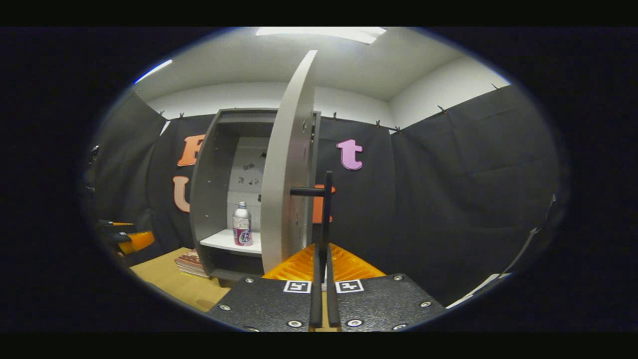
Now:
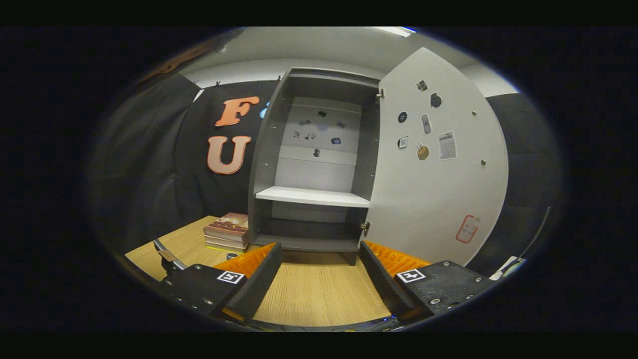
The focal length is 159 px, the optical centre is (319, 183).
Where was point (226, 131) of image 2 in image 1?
[186, 171]
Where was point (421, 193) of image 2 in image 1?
hidden
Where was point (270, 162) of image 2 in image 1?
[214, 209]
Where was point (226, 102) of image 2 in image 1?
[186, 139]
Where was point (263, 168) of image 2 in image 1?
[207, 220]
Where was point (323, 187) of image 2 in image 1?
hidden
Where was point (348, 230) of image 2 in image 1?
hidden
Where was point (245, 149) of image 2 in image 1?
hidden
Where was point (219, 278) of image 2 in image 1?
on the gripper
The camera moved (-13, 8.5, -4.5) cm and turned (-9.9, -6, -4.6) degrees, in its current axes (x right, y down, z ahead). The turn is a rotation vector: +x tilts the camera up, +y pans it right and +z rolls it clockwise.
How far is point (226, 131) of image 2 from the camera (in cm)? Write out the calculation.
Same point in image 1: (186, 171)
Lens distortion: too large to triangulate
Depth by eye ≈ 76.2 cm
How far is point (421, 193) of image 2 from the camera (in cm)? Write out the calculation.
Same point in image 1: hidden, so can't triangulate
Depth by eye ≈ 25.6 cm
